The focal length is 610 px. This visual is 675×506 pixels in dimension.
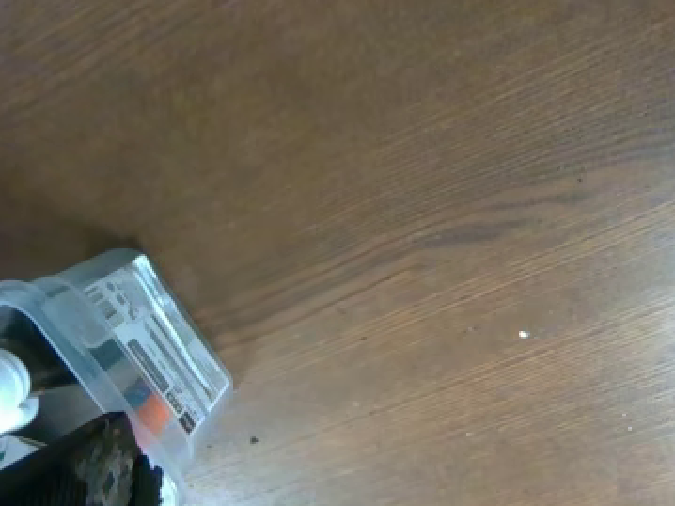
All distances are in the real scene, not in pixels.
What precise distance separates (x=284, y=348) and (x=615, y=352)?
19.2 centimetres

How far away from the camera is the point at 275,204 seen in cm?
34.6

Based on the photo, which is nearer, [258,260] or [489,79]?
[489,79]

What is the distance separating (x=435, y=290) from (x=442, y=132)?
0.088 m

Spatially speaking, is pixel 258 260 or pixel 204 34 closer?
pixel 204 34

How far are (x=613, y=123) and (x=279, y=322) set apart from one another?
0.217 m

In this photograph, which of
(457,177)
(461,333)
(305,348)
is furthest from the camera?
(305,348)

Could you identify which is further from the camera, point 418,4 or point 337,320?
point 337,320

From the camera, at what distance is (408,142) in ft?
1.040

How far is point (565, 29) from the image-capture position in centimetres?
28.0

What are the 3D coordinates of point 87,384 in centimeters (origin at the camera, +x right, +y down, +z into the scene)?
(-10.6, 5.6, 28.4)

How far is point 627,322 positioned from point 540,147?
0.110 m

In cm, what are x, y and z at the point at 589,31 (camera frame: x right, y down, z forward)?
(12.2, -10.8, 27.8)

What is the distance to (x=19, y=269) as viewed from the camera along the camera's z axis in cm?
39.9

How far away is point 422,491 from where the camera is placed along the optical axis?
38.5cm

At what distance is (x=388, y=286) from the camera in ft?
1.134

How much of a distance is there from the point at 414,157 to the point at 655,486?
0.244m

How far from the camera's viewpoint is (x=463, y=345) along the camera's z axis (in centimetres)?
34.7

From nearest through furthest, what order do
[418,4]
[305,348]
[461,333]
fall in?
[418,4] < [461,333] < [305,348]

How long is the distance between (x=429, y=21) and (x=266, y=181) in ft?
0.402

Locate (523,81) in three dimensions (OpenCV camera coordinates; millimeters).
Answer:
(93, -86, 293)

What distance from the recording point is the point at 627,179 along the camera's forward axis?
0.969 feet

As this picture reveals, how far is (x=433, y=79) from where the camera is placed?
304 mm
